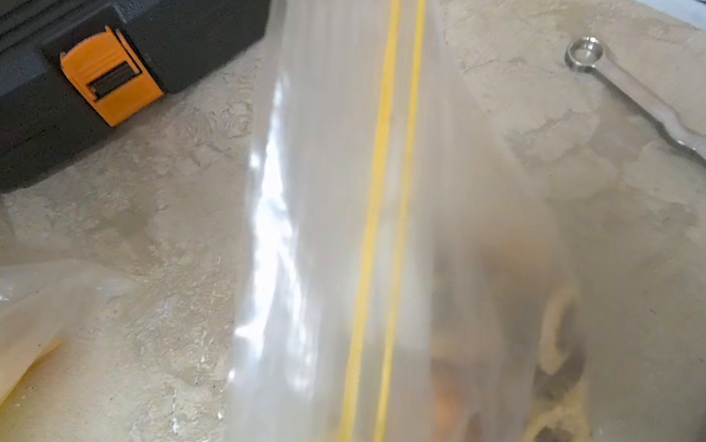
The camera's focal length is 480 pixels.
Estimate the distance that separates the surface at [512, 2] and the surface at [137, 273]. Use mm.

A string stretched from the surface at [512, 2] to the surface at [137, 273] would measure 268 millimeters.

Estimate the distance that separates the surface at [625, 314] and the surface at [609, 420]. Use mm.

A string stretched from the surface at [625, 314] to the surface at [609, 420] would measure 45 millimeters.

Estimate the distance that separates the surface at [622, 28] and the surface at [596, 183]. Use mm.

A string stretched from the surface at [622, 28] to the surface at [596, 183] would measure 97 millimeters.

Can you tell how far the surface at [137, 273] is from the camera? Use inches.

The surface at [137, 273] sits 10 inches from the camera.

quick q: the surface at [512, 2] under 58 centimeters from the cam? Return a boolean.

true

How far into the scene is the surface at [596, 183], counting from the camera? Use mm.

Seen from the camera, the surface at [596, 183] lies at a depth of 248 millimeters.

